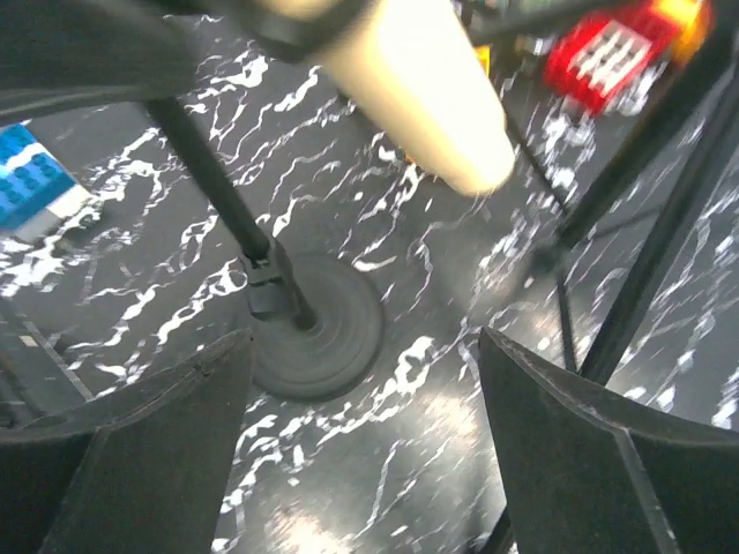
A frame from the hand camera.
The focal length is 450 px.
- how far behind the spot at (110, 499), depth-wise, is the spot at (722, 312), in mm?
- 272 mm
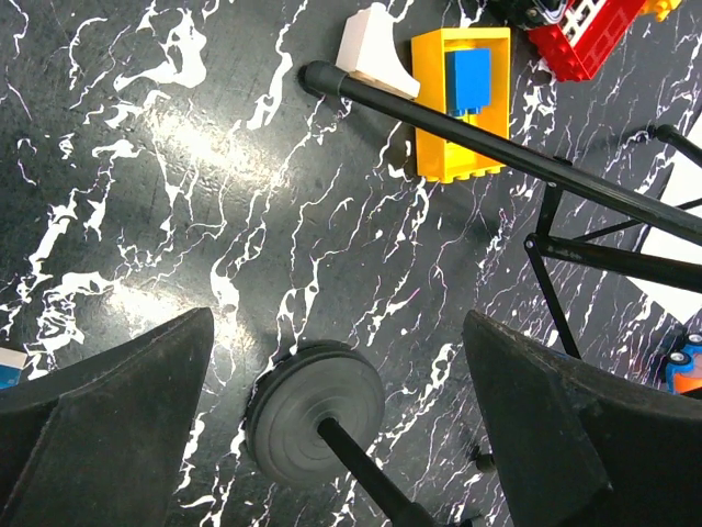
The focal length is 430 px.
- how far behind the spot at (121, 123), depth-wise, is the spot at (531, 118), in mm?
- 146 mm
